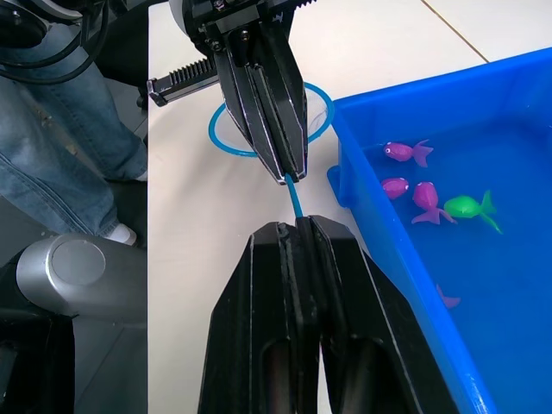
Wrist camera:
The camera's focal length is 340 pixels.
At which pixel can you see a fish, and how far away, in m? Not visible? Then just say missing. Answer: 466,207, 0.240 m
